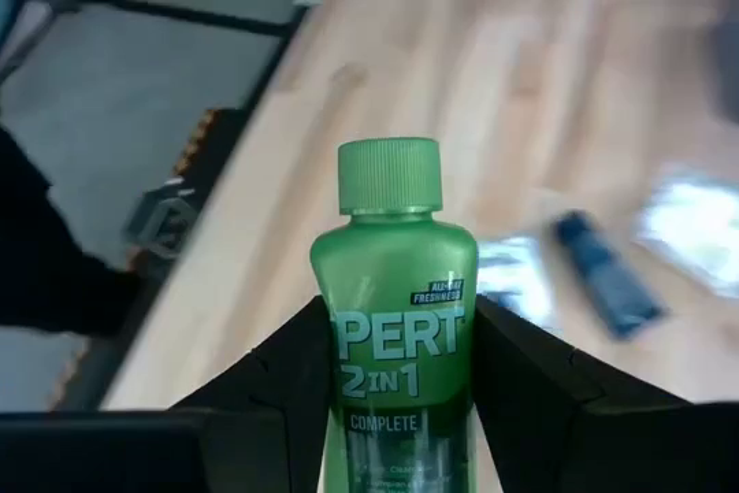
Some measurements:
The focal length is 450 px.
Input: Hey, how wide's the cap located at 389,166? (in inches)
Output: 0.6 inches
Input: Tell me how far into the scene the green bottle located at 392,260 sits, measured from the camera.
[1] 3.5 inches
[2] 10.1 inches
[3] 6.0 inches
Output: [1]
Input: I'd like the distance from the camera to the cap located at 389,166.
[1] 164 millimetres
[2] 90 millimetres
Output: [2]
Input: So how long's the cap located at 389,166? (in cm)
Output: 2.1 centimetres
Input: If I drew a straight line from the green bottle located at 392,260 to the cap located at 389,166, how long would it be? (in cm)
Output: 1.9 centimetres
